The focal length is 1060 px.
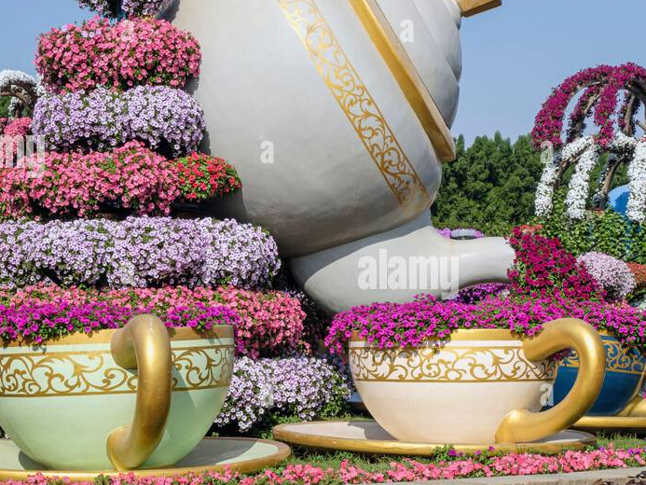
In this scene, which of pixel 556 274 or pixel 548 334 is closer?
pixel 548 334

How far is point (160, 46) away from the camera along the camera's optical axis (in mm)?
9618

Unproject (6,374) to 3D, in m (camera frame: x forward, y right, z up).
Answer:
(6.22, -1.81, -0.76)

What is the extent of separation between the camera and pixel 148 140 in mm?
9568

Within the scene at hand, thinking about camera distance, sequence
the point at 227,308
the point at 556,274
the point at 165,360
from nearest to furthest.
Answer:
1. the point at 165,360
2. the point at 227,308
3. the point at 556,274

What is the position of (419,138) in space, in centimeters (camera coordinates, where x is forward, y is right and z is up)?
(1005, 91, 98)

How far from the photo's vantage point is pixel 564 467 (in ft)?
21.8

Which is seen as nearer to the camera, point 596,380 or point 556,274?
point 596,380

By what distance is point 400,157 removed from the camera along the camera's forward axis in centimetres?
996

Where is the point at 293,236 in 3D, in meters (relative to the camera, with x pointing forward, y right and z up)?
(10.39, -0.29, 0.06)

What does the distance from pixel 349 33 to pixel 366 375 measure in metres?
3.60

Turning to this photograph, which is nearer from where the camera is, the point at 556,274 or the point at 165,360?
the point at 165,360

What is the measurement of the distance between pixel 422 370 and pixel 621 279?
1574 centimetres

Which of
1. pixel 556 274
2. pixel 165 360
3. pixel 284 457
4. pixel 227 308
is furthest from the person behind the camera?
pixel 556 274

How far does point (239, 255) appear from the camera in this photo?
9.20m

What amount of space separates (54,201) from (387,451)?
3.74 metres

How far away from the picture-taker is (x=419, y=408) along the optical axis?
713 cm

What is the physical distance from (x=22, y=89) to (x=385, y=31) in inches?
255

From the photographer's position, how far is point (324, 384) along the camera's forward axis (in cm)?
983

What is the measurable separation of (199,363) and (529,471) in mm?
2156

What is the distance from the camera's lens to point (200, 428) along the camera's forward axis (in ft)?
21.1

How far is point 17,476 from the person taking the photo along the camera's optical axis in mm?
6063

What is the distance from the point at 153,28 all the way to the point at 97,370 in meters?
4.54
